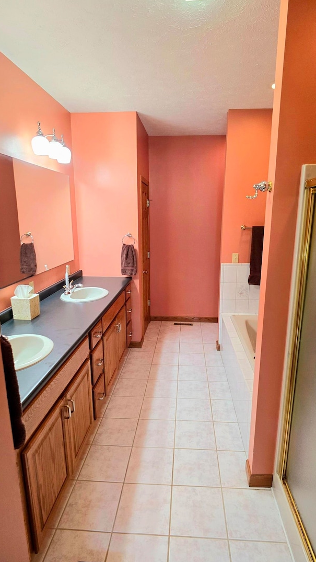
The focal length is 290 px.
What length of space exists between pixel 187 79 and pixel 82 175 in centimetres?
142

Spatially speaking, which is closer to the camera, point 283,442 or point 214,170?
point 283,442

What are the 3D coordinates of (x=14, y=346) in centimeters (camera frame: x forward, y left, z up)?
(160, 78, -36)

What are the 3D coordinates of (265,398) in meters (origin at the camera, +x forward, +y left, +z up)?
(1.56, -0.57, -0.63)

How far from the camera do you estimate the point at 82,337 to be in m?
1.71

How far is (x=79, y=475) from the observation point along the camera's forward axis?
1769 millimetres

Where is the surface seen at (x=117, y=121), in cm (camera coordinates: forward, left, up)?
(288, 40, 158)

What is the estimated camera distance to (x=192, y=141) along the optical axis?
146 inches

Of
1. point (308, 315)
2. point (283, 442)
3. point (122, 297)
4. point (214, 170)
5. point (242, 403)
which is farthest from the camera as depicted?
point (214, 170)

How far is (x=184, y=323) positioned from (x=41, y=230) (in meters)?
2.40

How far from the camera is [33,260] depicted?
2289 millimetres

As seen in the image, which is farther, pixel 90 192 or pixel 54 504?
pixel 90 192

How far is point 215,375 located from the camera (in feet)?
9.31

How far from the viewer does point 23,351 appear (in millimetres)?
1614

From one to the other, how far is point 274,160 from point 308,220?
0.32 metres

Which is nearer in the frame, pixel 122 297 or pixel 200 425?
pixel 200 425

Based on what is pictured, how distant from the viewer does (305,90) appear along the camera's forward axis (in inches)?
48.7

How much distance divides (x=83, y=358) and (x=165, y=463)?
0.84 metres

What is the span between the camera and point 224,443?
2.01 meters

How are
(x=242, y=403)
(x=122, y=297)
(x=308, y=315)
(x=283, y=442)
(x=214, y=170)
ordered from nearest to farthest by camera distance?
(x=308, y=315) → (x=283, y=442) → (x=242, y=403) → (x=122, y=297) → (x=214, y=170)

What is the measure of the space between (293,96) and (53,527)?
2333mm

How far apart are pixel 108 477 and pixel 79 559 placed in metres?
0.43

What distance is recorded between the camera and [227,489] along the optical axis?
1.67 metres
